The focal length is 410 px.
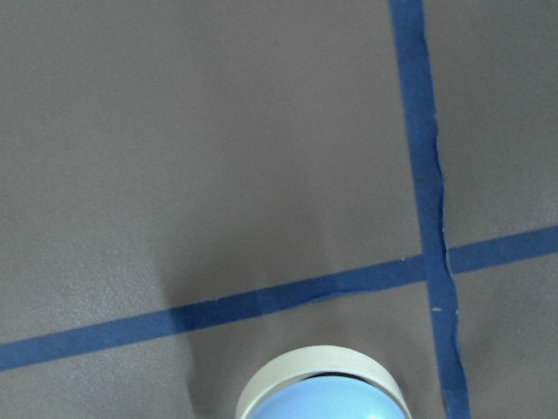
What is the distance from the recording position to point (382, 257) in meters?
0.156

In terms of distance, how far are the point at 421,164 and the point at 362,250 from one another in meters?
0.038

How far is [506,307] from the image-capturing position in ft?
0.532

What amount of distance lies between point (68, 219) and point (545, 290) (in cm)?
18.7

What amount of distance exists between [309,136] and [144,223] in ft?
0.221

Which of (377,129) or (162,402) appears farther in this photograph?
(162,402)

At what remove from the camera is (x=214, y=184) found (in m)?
0.145

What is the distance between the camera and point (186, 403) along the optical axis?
6.58 inches

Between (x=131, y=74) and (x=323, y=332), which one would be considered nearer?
(x=131, y=74)

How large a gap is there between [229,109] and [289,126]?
0.022m

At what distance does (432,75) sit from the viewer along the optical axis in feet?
0.470

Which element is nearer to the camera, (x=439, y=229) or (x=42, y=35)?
(x=42, y=35)

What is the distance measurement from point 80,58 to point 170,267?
0.079 meters

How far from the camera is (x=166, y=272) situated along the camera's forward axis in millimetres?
154

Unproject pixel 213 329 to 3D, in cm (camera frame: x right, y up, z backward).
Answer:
(-2.6, -4.7, -16.1)

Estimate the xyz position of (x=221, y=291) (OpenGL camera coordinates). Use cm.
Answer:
(-2.2, -3.1, -15.7)

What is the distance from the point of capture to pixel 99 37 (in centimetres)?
13.6

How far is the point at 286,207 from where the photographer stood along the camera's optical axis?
0.485 ft

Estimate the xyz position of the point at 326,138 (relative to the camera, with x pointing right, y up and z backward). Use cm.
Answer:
(1.7, 2.6, -14.4)

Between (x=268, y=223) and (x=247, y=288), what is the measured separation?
28mm

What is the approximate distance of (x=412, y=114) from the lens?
14.6cm
